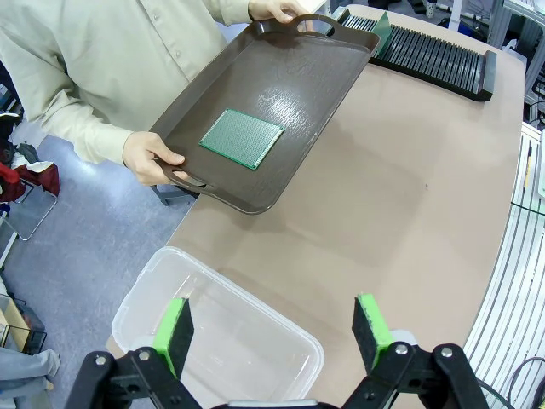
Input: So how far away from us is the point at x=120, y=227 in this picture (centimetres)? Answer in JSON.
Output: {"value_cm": 171.2}
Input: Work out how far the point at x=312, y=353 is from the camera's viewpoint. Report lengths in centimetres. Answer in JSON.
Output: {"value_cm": 39.4}
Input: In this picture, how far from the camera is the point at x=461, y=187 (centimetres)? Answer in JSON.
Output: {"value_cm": 52.6}
